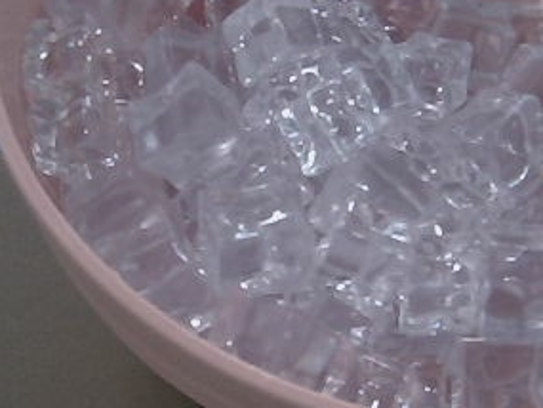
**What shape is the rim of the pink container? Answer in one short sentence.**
The rim is curved, like part of a circle.

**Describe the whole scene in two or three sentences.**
A pink container is filled with many clear, shiny pieces that look like ice cubes. The container's curved edge runs along the left and bottom of the view. A plain dark greyish surface shows in the lower left corner.

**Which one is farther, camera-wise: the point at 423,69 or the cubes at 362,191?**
point at 423,69

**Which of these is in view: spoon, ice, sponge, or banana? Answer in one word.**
Ice

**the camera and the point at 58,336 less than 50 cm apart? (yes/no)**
yes

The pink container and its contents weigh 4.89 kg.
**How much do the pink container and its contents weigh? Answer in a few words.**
4.89 kg

